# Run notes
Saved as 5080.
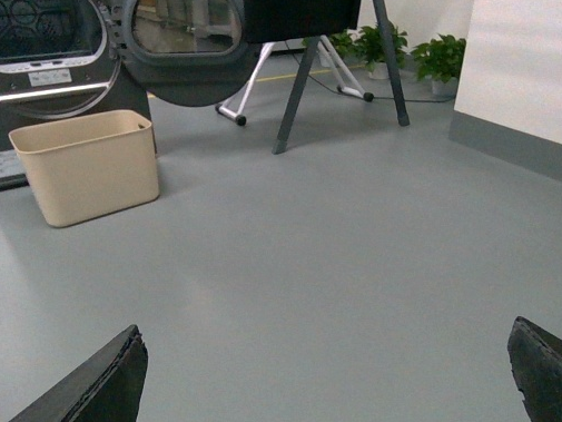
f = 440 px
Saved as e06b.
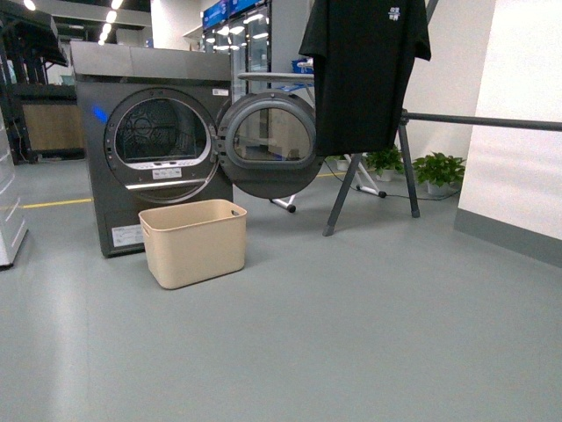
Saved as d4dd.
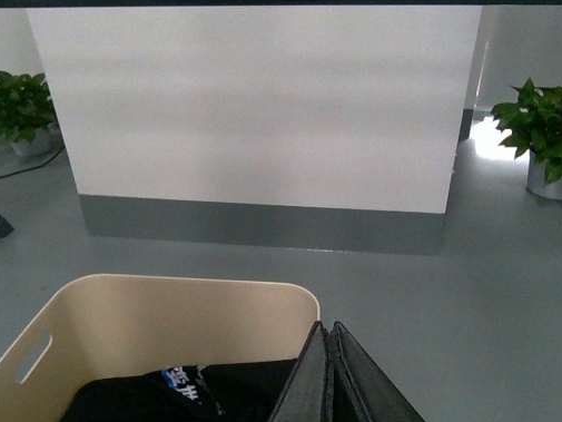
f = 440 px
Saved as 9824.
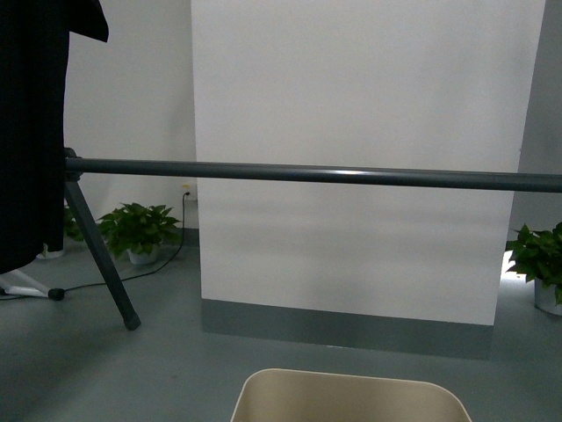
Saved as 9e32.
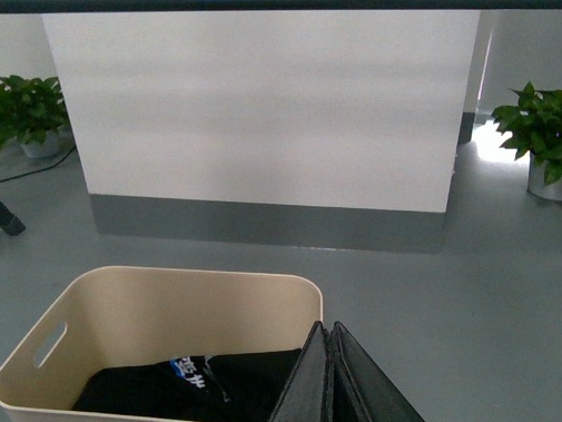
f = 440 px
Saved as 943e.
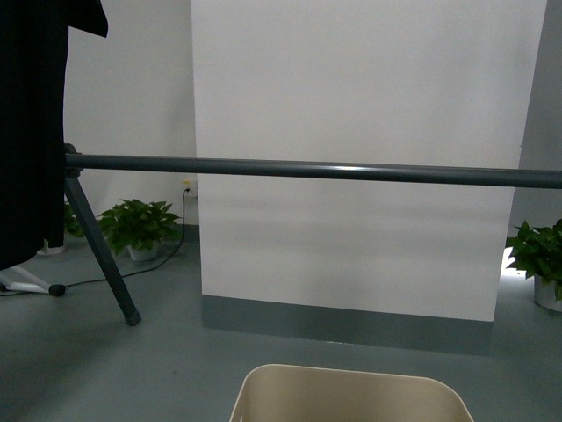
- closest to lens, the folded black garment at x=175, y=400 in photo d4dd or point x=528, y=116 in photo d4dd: the folded black garment at x=175, y=400 in photo d4dd
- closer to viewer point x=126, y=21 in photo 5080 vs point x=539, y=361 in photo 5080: point x=539, y=361 in photo 5080
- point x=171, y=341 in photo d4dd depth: 0.67 meters
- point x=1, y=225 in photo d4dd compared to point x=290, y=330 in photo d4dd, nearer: point x=290, y=330 in photo d4dd
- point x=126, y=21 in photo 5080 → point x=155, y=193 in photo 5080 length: 0.52 meters
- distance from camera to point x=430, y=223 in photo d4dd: 1.01 meters
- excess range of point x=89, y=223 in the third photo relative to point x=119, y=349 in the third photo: 0.46 meters
